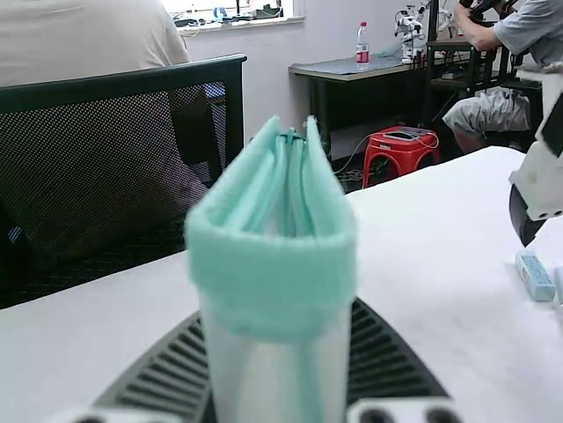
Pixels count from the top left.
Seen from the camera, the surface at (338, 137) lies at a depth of 2.44 metres.
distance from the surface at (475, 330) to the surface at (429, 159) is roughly 1.73 metres
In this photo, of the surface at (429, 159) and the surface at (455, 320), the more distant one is the surface at (429, 159).
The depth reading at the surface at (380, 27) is 2.56 metres.
